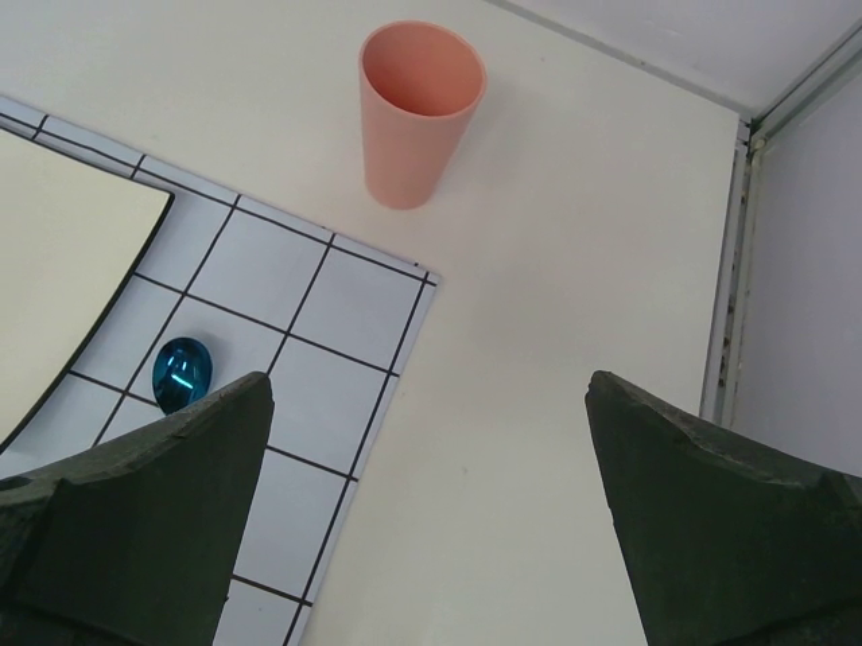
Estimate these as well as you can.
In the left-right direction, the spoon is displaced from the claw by 17cm to the left.
